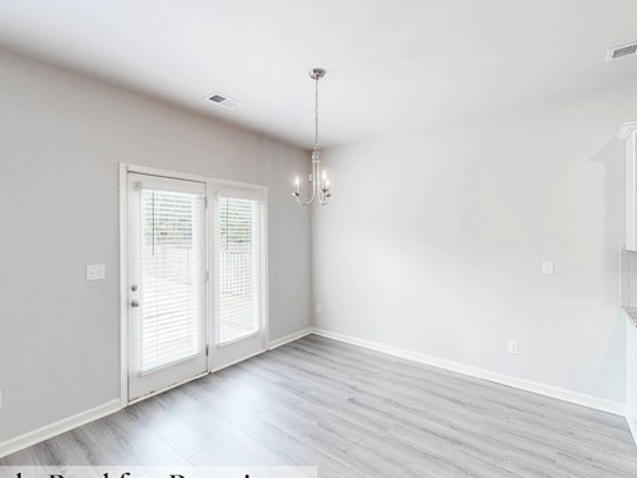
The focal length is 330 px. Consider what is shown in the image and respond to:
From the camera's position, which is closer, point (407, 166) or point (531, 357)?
point (531, 357)

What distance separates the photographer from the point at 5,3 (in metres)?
1.77

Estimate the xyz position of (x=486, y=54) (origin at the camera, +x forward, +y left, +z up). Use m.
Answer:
(2.43, -1.21, 1.35)

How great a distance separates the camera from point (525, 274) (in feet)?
11.2

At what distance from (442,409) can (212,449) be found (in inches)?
77.4

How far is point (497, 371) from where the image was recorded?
359cm

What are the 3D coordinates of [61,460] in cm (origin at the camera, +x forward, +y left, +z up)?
(221, 177, -152)

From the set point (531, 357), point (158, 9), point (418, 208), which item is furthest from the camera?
point (418, 208)

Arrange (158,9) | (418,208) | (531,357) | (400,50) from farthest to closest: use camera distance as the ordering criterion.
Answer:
1. (418,208)
2. (531,357)
3. (400,50)
4. (158,9)

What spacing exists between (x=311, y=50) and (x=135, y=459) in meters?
3.12

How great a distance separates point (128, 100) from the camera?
2911 millimetres

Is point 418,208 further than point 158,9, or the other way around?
point 418,208

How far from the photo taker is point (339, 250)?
480cm

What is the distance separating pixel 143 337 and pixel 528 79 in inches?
161

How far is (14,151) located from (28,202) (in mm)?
371

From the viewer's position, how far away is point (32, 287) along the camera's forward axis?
2.37 m

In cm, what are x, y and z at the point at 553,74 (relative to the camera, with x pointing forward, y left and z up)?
(274, -190, 134)

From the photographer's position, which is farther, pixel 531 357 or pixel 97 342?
pixel 531 357

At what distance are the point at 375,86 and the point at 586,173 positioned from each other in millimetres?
2070

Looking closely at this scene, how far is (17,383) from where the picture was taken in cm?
230

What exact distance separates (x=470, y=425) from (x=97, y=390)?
312cm

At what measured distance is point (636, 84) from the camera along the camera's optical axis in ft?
9.41

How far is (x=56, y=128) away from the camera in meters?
2.48
